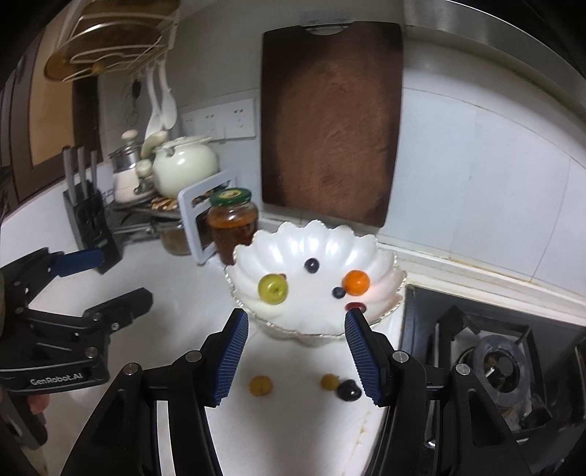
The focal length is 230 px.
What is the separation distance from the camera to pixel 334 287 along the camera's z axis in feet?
1.28

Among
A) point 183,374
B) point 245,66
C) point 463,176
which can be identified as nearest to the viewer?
point 183,374

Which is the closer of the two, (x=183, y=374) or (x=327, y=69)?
(x=183, y=374)

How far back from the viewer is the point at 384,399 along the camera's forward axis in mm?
61

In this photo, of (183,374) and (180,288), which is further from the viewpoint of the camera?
(180,288)

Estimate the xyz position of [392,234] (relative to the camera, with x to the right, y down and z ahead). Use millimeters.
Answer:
(196, -36, 433)

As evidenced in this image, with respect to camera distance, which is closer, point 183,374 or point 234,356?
point 183,374

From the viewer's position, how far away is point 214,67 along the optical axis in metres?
0.38

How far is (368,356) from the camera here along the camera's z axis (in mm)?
79

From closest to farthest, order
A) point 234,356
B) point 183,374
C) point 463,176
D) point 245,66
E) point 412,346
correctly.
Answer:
point 183,374, point 234,356, point 412,346, point 463,176, point 245,66

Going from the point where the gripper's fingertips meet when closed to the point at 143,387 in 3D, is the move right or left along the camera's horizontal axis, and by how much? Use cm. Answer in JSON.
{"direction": "left", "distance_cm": 5.6}

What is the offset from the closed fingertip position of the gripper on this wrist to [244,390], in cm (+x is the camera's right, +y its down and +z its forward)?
(-6.5, 13.7, 11.1)

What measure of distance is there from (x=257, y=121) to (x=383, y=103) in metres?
0.27

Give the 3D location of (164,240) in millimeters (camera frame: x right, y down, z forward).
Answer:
(-310, -29, 472)

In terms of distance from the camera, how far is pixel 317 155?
38.7cm

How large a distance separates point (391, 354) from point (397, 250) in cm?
39.7

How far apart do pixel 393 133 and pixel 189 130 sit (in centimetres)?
50.8

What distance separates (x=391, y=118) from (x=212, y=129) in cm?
40.9

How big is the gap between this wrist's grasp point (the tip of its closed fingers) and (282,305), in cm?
23.4

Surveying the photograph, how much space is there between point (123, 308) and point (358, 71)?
1.401ft

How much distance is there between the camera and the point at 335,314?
0.34 metres

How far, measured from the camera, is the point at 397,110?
0.28 meters

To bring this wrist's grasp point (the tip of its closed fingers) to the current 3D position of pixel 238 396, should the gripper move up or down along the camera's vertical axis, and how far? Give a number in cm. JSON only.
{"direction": "down", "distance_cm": 14.1}

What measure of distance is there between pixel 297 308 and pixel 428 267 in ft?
0.94

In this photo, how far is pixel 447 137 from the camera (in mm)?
289

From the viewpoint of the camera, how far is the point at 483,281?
36.2cm

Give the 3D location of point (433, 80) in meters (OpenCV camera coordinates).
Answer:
(0.231, -0.290, 0.244)
